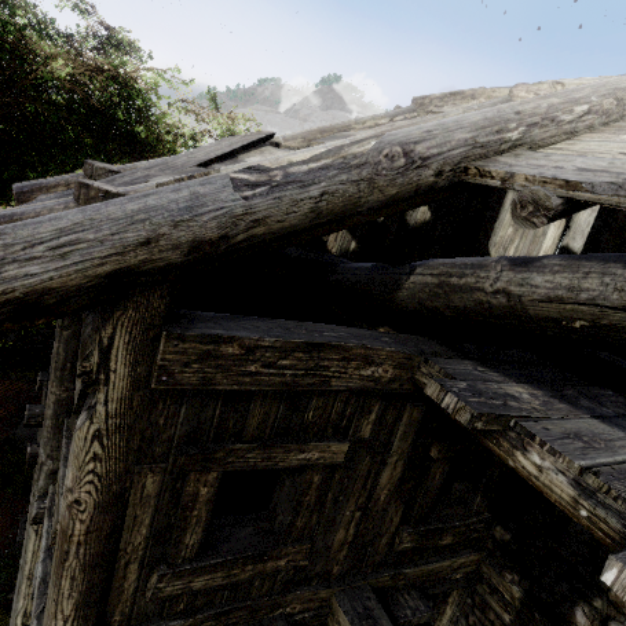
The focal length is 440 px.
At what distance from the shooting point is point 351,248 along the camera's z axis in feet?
27.7

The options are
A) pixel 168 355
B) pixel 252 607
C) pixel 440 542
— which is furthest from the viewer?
pixel 440 542

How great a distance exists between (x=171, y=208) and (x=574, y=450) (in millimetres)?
2801

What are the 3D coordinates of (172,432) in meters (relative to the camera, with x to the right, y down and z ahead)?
(-0.95, 0.83, 3.13)

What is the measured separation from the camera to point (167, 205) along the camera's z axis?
8.45 ft

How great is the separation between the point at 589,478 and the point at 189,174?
445 cm

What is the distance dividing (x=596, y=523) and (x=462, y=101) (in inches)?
256

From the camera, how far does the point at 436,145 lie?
3.02 metres

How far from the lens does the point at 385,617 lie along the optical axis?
421cm

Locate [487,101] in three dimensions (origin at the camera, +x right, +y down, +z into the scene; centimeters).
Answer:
(234, -281, 578)

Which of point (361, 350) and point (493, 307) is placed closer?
point (493, 307)

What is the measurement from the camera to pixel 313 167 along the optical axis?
2961 mm

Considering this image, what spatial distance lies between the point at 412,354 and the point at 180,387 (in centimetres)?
184

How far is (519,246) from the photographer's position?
10162 millimetres

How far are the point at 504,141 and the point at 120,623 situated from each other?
4.80 m

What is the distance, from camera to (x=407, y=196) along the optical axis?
120 inches

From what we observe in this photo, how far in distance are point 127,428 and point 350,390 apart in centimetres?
160

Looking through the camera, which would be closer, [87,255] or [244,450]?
[87,255]

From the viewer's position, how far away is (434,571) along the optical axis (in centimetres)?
499

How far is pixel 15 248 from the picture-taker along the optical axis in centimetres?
238

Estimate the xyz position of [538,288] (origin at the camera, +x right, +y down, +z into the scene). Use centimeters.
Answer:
(144, -16, 267)

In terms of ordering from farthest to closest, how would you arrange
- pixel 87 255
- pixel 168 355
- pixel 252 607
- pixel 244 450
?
pixel 252 607 → pixel 244 450 → pixel 168 355 → pixel 87 255

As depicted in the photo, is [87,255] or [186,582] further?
[186,582]
